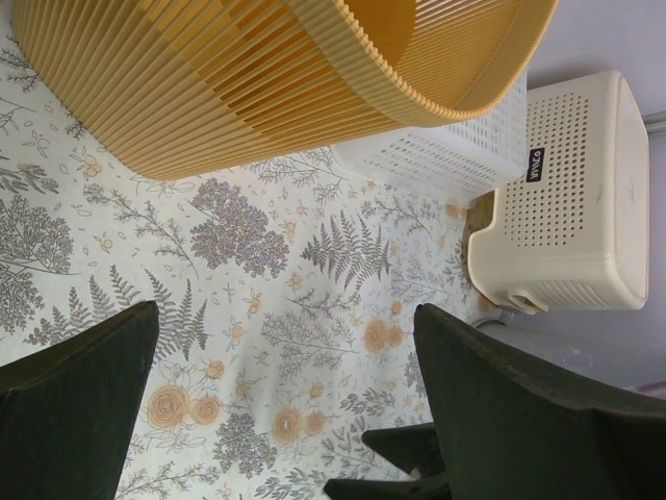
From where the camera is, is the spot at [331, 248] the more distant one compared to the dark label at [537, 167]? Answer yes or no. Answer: no
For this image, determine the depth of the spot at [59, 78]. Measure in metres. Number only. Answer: 0.317
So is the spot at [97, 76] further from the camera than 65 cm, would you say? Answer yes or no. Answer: no
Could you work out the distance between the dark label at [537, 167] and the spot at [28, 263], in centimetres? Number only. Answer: 68.8
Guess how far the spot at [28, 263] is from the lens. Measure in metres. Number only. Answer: 0.328
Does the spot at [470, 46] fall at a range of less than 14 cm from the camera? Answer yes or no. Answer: no
